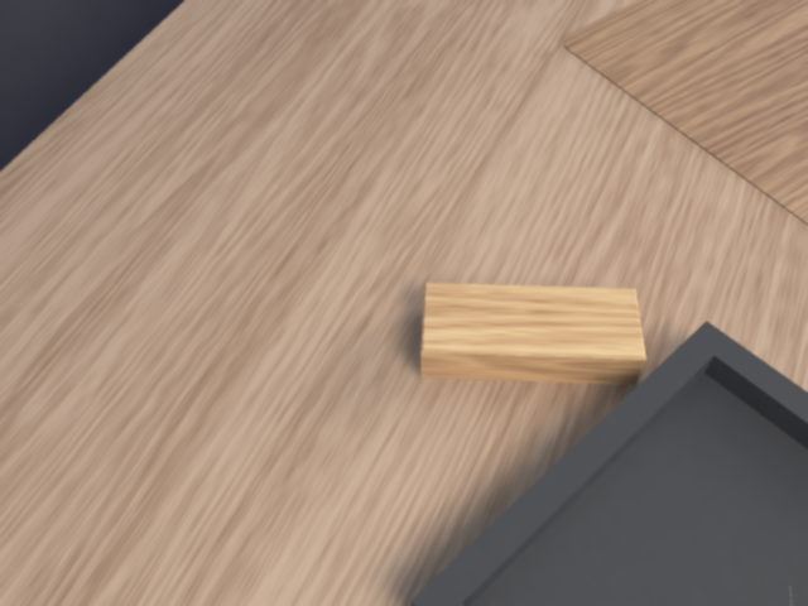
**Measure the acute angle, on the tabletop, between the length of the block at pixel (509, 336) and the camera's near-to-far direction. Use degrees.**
86 degrees

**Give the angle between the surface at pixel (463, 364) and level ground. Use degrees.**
90 degrees

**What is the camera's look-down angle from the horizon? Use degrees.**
54 degrees

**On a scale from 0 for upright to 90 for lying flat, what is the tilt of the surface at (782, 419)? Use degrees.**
0 degrees

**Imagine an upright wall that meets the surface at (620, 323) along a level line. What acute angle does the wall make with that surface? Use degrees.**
90 degrees

